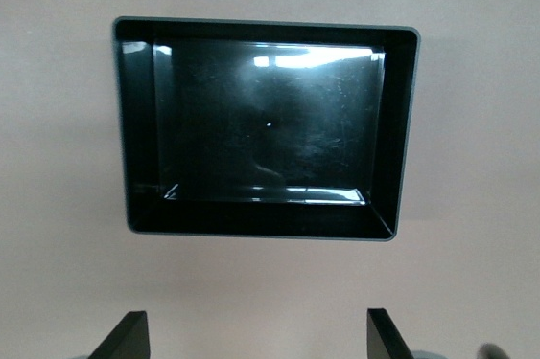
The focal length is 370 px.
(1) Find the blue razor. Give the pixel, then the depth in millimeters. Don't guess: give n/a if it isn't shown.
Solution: n/a
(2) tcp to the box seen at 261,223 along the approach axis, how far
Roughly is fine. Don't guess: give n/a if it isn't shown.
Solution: Looks like 311 millimetres.
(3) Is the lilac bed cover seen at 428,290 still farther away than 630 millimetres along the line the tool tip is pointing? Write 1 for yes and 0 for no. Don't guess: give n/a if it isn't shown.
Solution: n/a
